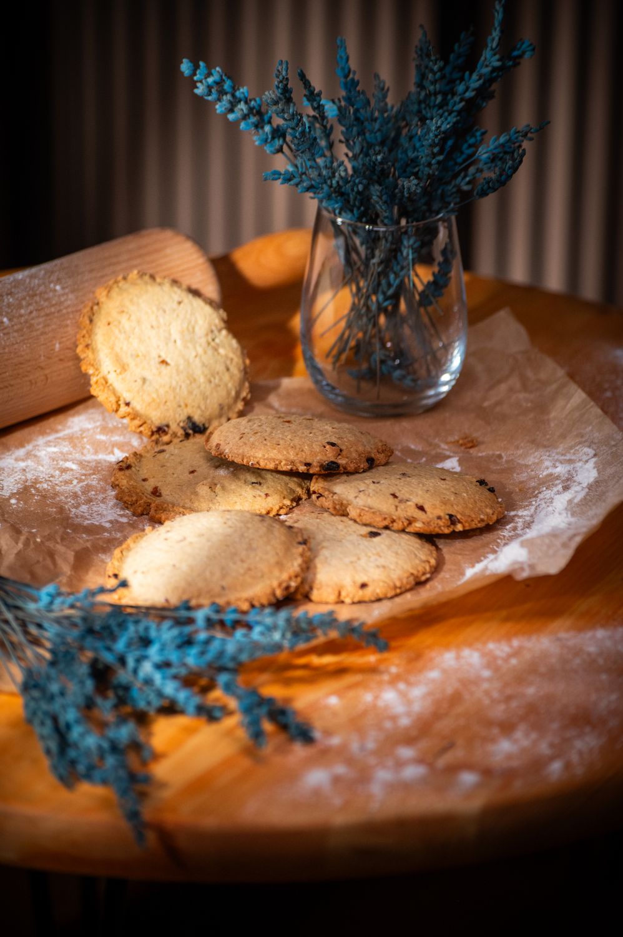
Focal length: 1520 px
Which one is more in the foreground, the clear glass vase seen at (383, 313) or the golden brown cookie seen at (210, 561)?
The golden brown cookie.
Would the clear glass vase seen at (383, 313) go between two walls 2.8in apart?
No.
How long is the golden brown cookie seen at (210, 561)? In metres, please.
0.095m.
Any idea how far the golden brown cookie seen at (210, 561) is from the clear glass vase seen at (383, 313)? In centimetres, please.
23.8cm.
